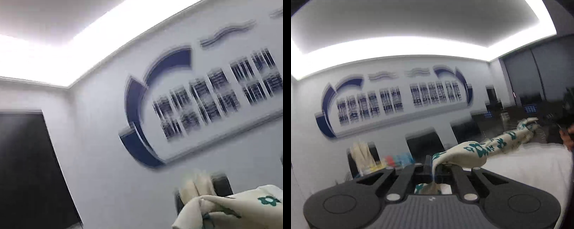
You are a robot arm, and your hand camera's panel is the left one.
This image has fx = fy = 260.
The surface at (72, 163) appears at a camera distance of 3.20 m.
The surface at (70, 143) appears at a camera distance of 3.30 m.
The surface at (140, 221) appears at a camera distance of 2.90 m.
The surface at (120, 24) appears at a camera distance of 2.96 m.
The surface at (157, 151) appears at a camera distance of 2.86 m.
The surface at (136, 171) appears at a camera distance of 2.96 m.
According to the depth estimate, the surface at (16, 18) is 2.41 m from the camera.
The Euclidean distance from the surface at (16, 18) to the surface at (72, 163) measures 1.88 m.
